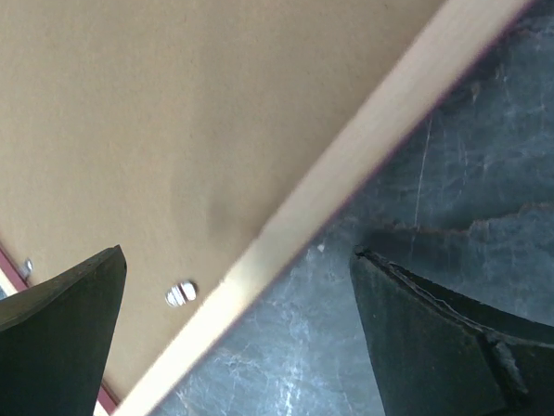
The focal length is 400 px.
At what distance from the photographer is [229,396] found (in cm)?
20.9

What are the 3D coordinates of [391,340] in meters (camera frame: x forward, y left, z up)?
(0.113, -0.031, -0.037)

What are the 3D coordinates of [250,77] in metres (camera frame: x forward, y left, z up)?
(0.159, 0.011, 0.052)

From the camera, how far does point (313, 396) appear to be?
183 millimetres

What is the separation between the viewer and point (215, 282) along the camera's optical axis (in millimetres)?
192

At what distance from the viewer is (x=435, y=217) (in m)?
0.14

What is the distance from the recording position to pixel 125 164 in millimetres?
202

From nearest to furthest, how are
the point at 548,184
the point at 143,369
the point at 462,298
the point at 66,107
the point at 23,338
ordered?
1. the point at 23,338
2. the point at 462,298
3. the point at 548,184
4. the point at 66,107
5. the point at 143,369

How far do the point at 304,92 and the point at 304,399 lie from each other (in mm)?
136

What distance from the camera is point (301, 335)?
0.18m

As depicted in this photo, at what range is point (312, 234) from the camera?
0.16 meters

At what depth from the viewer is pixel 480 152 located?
13.0cm

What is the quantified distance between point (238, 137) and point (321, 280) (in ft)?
0.23

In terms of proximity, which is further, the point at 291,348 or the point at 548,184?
the point at 291,348

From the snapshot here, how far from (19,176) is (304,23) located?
0.21 meters

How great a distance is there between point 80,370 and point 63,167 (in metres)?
0.16

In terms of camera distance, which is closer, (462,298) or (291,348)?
(462,298)

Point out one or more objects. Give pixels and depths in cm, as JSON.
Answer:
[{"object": "hardboard", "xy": [129, 108], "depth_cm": 19.2}, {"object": "tan rail", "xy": [352, 163], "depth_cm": 14.9}]
